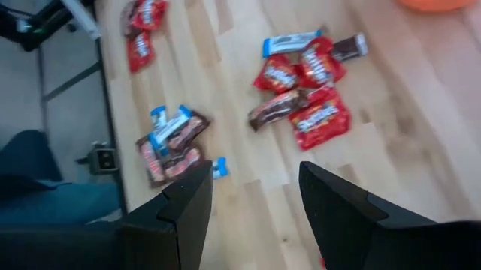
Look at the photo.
Ignoring sideways offset, the red packet near (321, 122) is ahead of the fingertips along the tool axis by 22.9cm.
Moving straight along its axis, the tool tip reaches the level of the dark brown candy bar near (291, 100) after 25.1cm.
